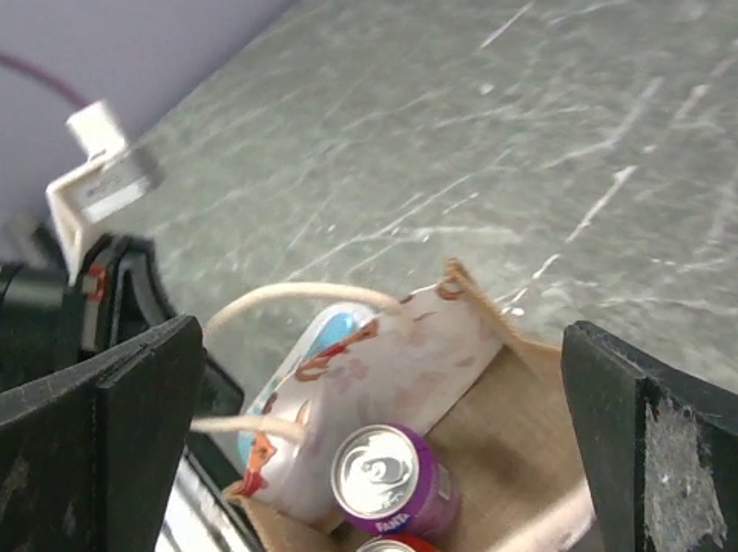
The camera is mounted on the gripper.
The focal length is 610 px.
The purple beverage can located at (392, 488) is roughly 6.0 centimetres across.
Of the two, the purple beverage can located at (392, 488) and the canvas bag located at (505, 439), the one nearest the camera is the purple beverage can.
